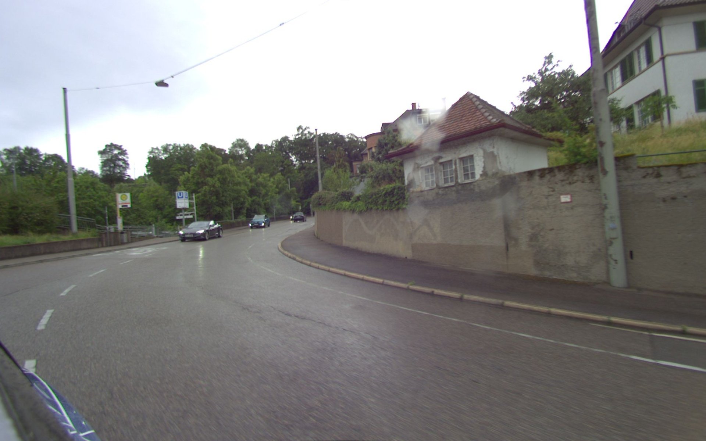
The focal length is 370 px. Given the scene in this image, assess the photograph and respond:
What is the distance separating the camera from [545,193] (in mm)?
9959

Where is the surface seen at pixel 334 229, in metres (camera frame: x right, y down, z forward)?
(-0.63, 0.53, 18.46)

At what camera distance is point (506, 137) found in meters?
11.0

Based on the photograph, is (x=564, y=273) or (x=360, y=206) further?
(x=360, y=206)

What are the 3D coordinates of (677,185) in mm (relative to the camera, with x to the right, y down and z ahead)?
(7418, -734, 8260)

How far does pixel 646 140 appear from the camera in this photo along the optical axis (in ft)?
41.4

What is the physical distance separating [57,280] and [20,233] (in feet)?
41.3

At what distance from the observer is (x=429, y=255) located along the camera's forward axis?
12551 mm

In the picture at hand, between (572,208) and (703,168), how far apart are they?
2594 mm

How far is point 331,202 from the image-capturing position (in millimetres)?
18840

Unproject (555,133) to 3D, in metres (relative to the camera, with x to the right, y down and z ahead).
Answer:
(6.22, -2.51, 11.01)

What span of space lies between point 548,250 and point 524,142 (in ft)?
12.2

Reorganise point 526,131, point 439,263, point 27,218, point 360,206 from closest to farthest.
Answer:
point 526,131
point 439,263
point 360,206
point 27,218

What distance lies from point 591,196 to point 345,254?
345 inches

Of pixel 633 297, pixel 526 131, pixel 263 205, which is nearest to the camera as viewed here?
pixel 633 297

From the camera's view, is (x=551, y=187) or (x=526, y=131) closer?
(x=551, y=187)

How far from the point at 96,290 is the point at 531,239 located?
11107mm

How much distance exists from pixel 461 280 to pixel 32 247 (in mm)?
18838

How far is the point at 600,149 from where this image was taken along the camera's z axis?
8741 millimetres

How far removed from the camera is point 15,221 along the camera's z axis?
18741 mm

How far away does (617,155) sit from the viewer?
29.1 feet

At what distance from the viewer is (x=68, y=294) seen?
814 cm

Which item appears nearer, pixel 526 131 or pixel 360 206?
pixel 526 131
